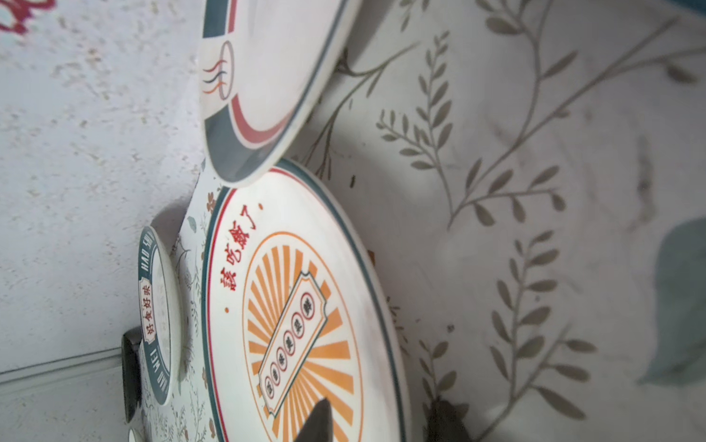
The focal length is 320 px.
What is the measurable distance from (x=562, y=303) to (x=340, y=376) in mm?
88

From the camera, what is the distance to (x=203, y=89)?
199 mm

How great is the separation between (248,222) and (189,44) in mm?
152

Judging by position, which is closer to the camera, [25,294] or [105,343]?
[25,294]

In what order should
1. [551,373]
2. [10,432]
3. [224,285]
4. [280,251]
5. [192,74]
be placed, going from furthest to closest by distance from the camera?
[10,432]
[192,74]
[224,285]
[280,251]
[551,373]

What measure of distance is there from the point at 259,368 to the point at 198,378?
0.526 ft

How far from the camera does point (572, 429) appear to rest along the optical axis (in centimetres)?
6.5

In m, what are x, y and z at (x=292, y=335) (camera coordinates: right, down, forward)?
(-0.028, 0.051, 0.153)

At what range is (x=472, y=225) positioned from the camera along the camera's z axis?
0.085 meters

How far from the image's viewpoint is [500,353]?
0.257ft

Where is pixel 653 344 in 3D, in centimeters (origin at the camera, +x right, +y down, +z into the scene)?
(5.8, 2.2, 5.4)

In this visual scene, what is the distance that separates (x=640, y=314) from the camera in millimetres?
56

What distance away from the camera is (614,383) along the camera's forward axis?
59 mm

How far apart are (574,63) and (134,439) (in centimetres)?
73.0

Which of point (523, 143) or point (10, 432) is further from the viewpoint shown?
point (10, 432)

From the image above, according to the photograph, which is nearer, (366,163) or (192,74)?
(366,163)

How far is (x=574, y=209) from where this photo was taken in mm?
65

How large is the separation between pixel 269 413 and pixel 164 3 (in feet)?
0.814

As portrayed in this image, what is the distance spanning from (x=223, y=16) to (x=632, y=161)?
0.703ft

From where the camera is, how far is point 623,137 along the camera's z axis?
5.9 centimetres

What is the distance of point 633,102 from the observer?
5.8 cm

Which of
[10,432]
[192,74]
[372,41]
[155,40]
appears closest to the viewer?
[372,41]

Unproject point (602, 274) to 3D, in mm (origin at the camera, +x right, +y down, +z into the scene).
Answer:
(52, 10, 61)
